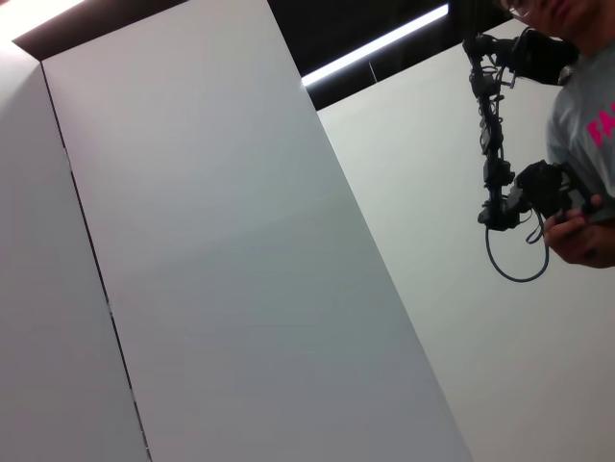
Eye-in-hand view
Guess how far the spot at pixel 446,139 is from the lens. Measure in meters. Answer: 2.881 m
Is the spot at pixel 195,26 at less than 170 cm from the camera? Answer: yes
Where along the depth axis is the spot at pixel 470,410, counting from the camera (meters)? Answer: 2.457 m
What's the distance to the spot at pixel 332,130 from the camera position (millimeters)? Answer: 3141 mm
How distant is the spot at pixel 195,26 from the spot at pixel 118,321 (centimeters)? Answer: 49.1 cm
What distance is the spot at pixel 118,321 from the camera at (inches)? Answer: 33.4 in
